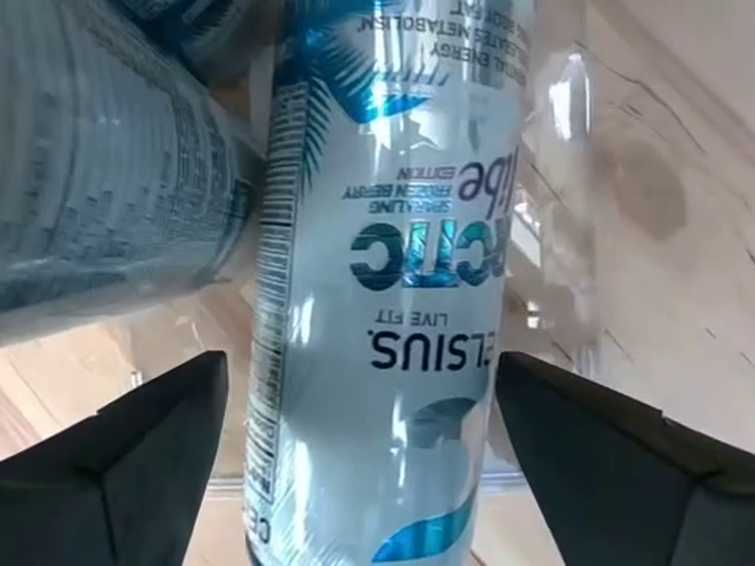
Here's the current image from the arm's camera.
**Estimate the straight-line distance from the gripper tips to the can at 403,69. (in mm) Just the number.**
61

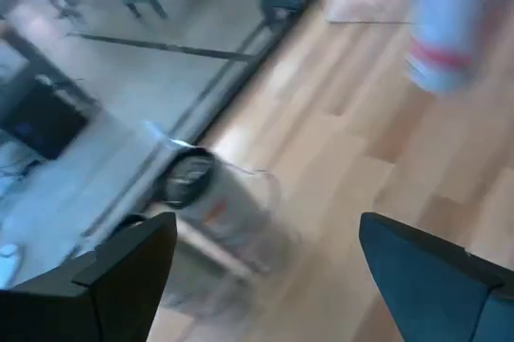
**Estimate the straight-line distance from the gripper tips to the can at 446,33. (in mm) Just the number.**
215

